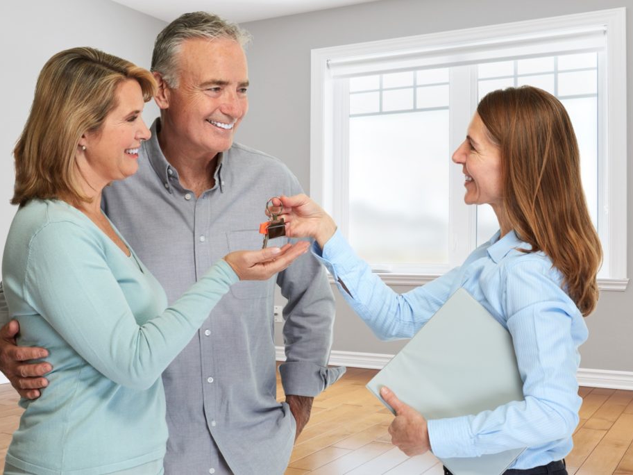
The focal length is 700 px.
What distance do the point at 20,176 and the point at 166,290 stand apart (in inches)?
17.3

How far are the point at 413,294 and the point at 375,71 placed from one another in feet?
14.9

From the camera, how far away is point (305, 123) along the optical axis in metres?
6.02

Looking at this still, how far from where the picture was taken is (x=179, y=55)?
1.58m

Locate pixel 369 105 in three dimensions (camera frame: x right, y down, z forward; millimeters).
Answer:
(445, -1102, 5888)

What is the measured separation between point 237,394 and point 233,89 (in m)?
0.67

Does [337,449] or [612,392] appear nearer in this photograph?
[337,449]

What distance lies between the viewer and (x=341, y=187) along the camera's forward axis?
597cm

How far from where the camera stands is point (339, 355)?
5.76m

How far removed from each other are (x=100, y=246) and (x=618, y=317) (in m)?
4.54

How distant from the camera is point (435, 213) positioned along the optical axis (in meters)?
5.60

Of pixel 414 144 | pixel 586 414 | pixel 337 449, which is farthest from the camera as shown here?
pixel 414 144

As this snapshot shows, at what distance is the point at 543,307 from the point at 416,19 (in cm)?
487

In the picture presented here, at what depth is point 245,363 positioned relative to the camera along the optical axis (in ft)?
4.89

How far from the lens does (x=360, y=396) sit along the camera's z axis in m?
4.57

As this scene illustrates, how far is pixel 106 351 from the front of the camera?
3.26ft

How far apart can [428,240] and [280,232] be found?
14.2 ft

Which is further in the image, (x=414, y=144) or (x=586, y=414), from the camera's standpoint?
(x=414, y=144)

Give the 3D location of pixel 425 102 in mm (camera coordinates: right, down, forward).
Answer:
(879, -1086, 5657)

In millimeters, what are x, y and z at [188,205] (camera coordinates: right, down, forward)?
(-276, -68, 1509)

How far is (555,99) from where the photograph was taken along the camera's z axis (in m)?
1.27

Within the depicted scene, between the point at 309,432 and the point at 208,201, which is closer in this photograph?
the point at 208,201

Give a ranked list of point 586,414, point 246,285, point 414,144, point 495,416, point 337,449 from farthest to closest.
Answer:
point 414,144 > point 586,414 > point 337,449 > point 246,285 > point 495,416
